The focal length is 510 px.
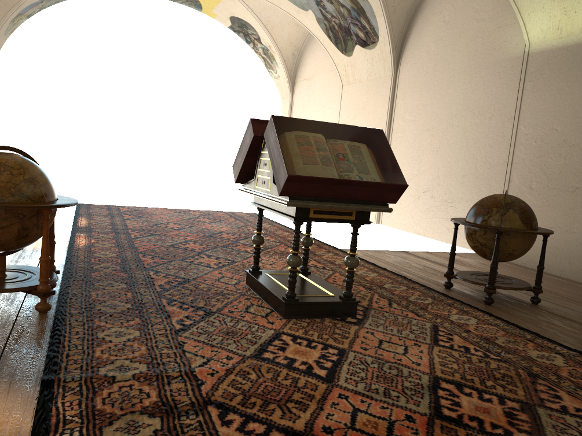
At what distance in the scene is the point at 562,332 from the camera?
551cm

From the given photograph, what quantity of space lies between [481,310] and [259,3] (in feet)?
51.0

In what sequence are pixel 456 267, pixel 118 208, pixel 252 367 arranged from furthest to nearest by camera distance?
pixel 118 208 → pixel 456 267 → pixel 252 367

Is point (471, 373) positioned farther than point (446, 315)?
No

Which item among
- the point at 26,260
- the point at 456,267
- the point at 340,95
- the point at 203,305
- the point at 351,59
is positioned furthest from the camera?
the point at 340,95

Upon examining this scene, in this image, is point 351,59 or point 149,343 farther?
point 351,59

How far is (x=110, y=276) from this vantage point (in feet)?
19.5

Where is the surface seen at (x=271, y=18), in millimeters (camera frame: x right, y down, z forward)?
(-733, -7414, 19232)

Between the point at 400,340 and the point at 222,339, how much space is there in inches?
63.8

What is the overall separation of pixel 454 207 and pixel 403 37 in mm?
5238

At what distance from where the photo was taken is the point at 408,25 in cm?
1389

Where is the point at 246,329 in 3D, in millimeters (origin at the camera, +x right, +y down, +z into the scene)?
(-399, 997, 4571)

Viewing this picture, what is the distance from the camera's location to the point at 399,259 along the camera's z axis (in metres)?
9.10

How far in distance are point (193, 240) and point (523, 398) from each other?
20.5 feet

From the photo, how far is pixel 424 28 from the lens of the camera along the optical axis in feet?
43.5

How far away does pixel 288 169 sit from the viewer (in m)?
4.53

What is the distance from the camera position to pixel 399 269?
823 centimetres

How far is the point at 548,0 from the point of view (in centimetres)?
927

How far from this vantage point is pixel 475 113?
1134 cm

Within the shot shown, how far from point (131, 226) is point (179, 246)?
1.95 metres

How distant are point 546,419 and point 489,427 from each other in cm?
49

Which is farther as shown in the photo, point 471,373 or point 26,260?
point 26,260

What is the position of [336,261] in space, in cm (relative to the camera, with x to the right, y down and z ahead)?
(72, 70, 821)
